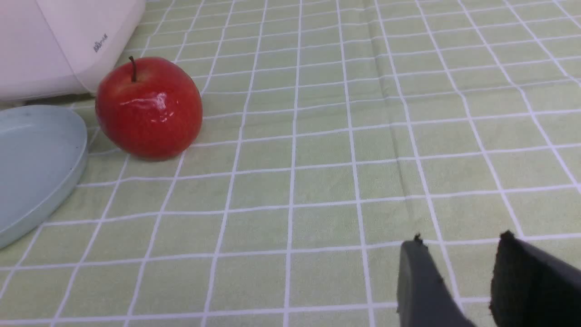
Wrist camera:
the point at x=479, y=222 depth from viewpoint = 26 cm
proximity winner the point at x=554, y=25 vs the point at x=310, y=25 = the point at x=554, y=25
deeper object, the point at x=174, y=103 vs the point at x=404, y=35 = the point at x=404, y=35
